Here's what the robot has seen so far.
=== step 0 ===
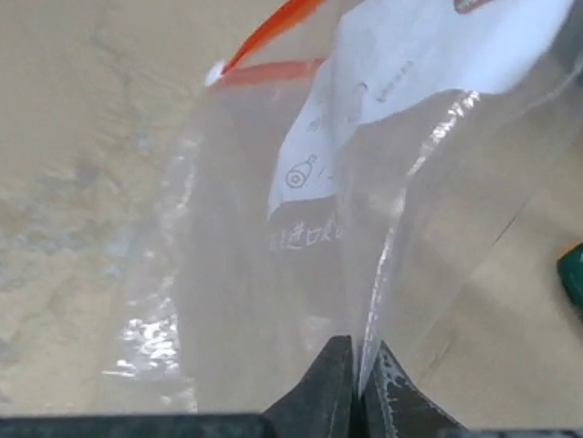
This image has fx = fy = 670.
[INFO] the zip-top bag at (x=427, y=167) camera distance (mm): 123
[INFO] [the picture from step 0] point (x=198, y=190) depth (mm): 342
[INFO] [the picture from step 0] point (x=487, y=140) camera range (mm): 123
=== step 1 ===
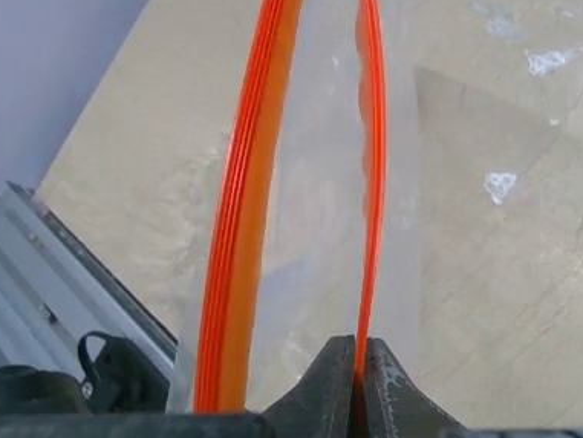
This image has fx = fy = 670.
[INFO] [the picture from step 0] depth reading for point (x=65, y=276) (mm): 343
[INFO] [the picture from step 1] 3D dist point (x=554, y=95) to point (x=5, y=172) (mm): 431
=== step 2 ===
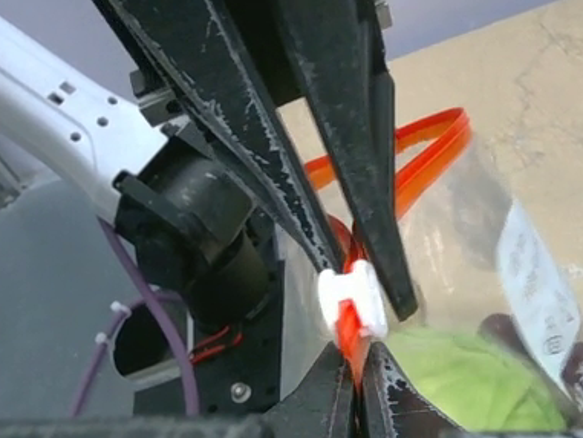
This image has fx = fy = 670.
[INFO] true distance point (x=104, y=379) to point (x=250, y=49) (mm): 419
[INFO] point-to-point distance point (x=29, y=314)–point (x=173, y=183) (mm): 257
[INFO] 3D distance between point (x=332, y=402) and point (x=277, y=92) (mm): 75
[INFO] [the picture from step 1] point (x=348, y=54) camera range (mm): 412
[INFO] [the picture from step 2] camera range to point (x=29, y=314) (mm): 596
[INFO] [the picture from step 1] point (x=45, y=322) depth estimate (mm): 500
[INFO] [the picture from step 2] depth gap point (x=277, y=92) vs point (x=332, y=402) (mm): 50
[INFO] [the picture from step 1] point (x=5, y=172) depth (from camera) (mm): 558
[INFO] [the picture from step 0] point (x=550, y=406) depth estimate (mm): 269
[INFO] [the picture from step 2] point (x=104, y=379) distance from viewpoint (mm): 513
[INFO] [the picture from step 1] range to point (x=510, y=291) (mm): 315
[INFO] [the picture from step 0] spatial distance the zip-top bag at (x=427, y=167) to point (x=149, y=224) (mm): 241
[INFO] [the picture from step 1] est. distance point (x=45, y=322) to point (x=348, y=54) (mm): 288
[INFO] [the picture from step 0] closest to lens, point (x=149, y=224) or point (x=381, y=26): point (x=381, y=26)
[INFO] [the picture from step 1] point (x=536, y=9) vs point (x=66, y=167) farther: point (x=66, y=167)
